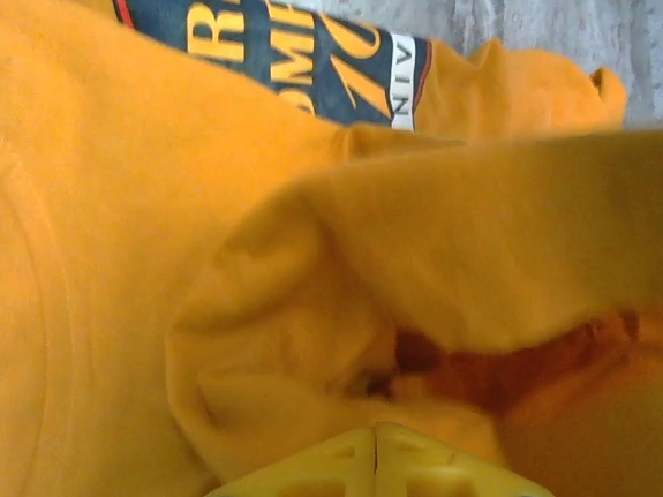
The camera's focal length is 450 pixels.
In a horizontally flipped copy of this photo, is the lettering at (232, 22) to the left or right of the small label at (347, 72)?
right
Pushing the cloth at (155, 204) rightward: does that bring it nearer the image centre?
yes
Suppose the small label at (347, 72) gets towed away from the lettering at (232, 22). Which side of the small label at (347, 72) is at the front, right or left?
right
